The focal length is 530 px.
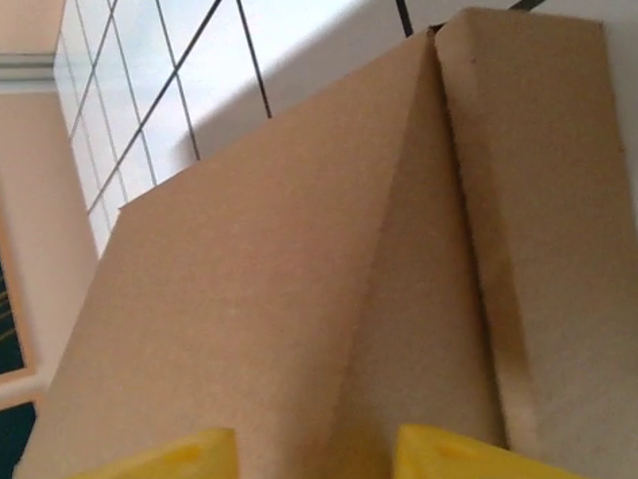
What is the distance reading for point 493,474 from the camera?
7.1cm

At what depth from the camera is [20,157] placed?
2.361ft

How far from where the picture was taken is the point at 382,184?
4.39 inches

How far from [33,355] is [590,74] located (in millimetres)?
732

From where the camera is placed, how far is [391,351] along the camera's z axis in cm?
10.2

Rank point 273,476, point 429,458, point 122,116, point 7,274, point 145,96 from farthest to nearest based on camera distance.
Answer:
1. point 7,274
2. point 122,116
3. point 145,96
4. point 273,476
5. point 429,458

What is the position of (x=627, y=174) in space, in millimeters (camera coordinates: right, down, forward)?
(75, -16, 130)

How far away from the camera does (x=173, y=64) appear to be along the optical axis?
353mm

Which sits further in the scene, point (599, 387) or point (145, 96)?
point (145, 96)

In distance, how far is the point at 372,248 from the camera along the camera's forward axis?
0.105 m

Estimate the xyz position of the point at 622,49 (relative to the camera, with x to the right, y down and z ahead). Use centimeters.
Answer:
(7.1, -4.4, 12.6)

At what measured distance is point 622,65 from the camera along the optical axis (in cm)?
12.7

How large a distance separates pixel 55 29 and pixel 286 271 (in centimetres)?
68.4

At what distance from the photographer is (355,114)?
13.1cm

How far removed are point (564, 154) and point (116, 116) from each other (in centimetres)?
44.8

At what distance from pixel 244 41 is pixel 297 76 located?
5.1 cm

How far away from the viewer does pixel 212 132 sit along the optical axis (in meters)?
0.322

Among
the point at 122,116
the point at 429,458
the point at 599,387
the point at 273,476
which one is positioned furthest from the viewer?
the point at 122,116

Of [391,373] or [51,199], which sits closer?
[391,373]

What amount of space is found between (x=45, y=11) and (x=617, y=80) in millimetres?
689

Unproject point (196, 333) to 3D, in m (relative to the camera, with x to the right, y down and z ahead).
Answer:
(-0.037, 0.028, 0.159)

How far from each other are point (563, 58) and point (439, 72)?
0.030 m

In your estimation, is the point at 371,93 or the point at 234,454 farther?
the point at 371,93
